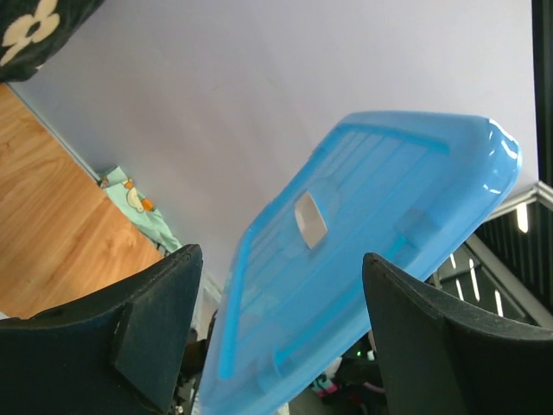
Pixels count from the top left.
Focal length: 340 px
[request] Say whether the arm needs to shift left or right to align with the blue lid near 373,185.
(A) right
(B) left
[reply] A
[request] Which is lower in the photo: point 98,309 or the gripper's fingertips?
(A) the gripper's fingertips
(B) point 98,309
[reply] B
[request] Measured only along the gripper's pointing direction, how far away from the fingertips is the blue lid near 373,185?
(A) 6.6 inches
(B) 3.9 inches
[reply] B
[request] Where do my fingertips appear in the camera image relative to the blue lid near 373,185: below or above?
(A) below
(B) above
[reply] A
